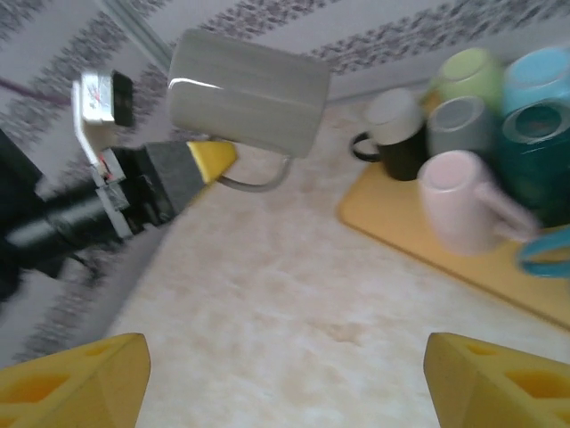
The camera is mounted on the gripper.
What's the length of the vector from the tray at (x=401, y=234) to the mug at (x=246, y=93)? No need to be exact.
Answer:
~29 cm
Tell me which of the tray at (x=401, y=234) and the mug at (x=246, y=93) is more distant from the lens.
Answer:
The tray
Tell me if point (x=265, y=269) is farther away than point (x=279, y=139).
Answer:
Yes
how far behind point (x=490, y=194), depth-wise, is point (x=403, y=18)? No need to be exact.
Answer:
~23 cm
Tell me: point (x=84, y=295) or point (x=273, y=413), which is nearer the camera?
Answer:
Point (x=273, y=413)
What's the distance from my viewpoint to point (x=452, y=243)? No need to be exact.
Answer:
~38 cm
